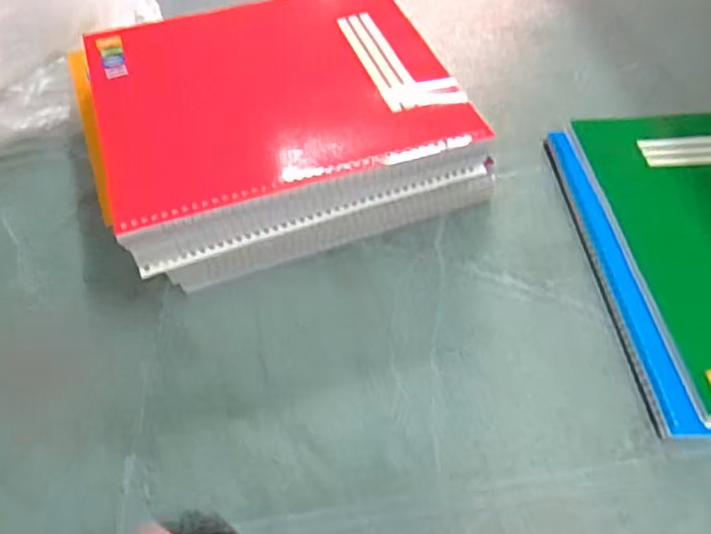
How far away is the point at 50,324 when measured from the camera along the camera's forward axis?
0.426 m

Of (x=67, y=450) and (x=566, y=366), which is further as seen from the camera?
(x=566, y=366)

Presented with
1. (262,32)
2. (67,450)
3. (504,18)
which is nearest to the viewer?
(67,450)

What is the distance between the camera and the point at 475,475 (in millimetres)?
398

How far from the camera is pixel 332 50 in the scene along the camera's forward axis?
0.466m

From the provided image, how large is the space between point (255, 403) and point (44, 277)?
0.628 ft

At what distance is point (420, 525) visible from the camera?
383 mm

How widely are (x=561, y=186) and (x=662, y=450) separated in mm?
200

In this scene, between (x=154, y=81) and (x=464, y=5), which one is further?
(x=464, y=5)

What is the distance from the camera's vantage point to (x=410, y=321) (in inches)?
17.65

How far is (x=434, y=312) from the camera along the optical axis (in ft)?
1.493

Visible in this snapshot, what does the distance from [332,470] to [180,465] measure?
0.304ft

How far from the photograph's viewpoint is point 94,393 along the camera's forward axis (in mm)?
400

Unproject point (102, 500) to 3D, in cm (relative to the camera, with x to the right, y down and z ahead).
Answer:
(-15.2, 13.8, 36.9)

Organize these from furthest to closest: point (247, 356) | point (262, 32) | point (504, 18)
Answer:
1. point (504, 18)
2. point (262, 32)
3. point (247, 356)

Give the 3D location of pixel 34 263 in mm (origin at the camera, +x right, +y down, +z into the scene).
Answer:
(-250, -1, 456)

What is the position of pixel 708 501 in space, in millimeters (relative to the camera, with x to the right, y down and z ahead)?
(191, 127, 404)

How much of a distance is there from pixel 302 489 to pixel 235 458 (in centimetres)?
4.4

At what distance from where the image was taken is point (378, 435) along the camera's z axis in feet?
1.338

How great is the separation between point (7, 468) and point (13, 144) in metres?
0.279

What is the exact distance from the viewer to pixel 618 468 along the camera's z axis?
0.409 metres

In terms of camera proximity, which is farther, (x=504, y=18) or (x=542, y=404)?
(x=504, y=18)

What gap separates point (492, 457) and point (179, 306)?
22.4cm
